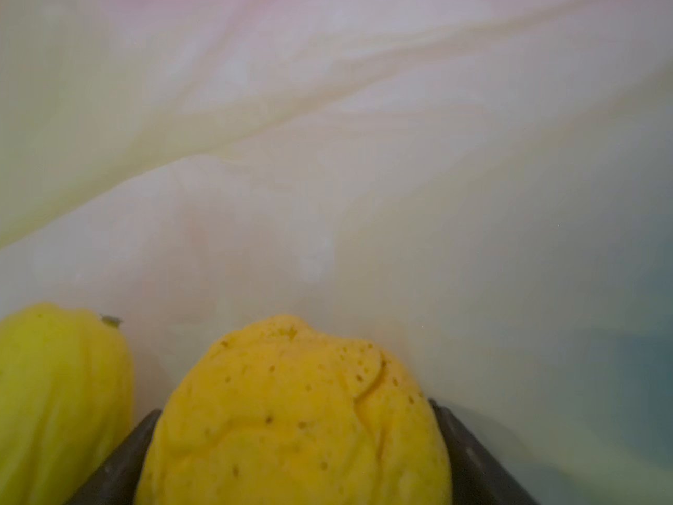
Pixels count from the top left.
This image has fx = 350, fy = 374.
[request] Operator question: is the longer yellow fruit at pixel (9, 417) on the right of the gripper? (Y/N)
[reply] N
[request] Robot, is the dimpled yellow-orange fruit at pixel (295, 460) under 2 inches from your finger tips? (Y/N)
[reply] Y
